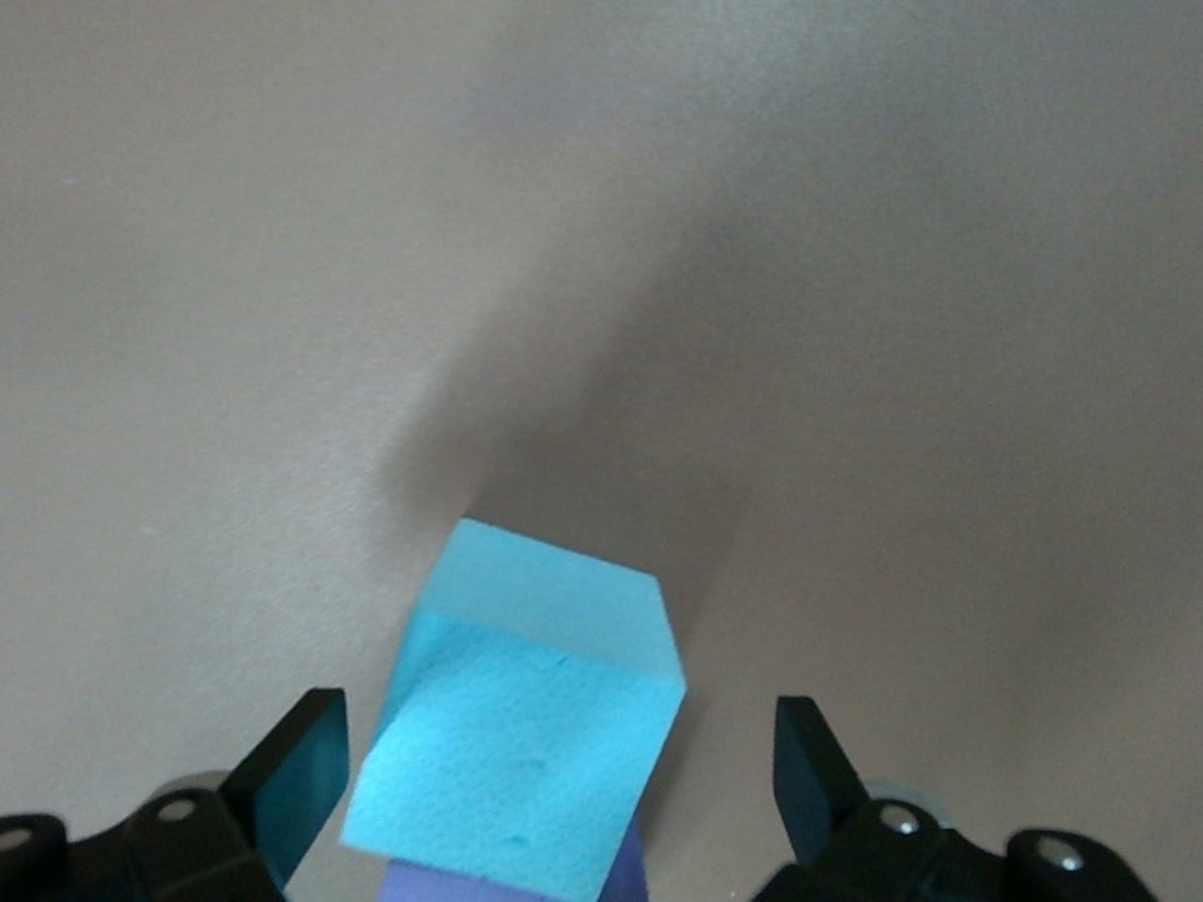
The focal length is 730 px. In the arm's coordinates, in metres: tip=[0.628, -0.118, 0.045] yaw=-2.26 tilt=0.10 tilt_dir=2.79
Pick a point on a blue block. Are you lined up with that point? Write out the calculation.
Blue block: pixel (536, 690)
Spot straight below the gripper: (561, 734)
Offset right in the picture ≈ -0.004 m
Offset up in the picture ≈ 0.016 m
Picture right, in the arm's axes = (cos(yaw), sin(yaw)) = (cos(-2.26), sin(-2.26)) = (-0.636, -0.772)
Picture up, in the arm's axes = (-sin(yaw), cos(yaw)) = (0.772, -0.636)
Move = offset right · picture right + offset up · picture up = -0.004 · (-0.636, -0.772) + 0.016 · (0.772, -0.636) = (0.015, -0.007) m
Target = tip + move = (0.628, -0.118) + (0.015, -0.007) = (0.643, -0.125) m
Distance to move = √(0.015² + (-0.007)²) = 0.017 m
Lined up (within 0.02 m)? 0.017 < 0.02, so yes
